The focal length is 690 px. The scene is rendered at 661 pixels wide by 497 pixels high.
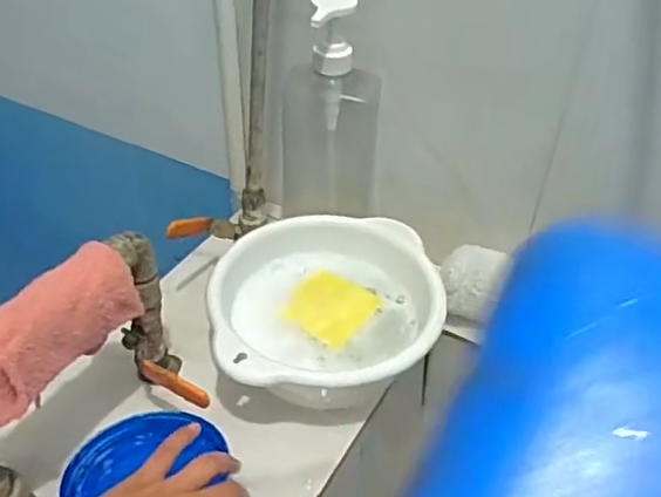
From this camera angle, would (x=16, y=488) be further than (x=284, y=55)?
No

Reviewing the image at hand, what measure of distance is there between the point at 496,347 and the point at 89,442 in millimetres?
418

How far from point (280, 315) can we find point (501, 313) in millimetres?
403

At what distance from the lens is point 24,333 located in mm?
442

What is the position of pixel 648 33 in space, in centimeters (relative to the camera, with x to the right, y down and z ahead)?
(24.2, -16.3, 52.5)

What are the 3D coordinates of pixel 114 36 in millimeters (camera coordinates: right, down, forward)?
(-430, -420, 1373)

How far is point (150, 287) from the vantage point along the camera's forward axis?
55.8 centimetres

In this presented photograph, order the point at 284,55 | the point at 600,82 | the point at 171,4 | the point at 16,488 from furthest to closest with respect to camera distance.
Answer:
the point at 171,4 > the point at 284,55 > the point at 600,82 > the point at 16,488

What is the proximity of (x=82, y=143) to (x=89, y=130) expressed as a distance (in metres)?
0.040

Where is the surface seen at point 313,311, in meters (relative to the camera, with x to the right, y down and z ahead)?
(-0.016, 0.058, 0.635)

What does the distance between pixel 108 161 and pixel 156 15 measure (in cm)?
31.2

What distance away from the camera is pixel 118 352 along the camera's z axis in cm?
63.5

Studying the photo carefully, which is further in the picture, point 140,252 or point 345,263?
point 345,263

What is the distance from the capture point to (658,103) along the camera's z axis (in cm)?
54.5

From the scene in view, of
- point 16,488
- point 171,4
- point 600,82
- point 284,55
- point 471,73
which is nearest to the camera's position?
point 16,488

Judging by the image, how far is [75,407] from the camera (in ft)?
2.005

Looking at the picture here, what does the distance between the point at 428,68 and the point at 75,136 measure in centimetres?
99.7

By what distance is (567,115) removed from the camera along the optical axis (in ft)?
1.935

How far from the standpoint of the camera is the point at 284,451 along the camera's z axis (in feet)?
1.897

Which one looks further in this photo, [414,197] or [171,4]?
[171,4]

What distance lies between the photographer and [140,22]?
54.46 inches

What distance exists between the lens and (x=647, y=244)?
59.3 cm

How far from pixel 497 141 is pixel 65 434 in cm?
46.5
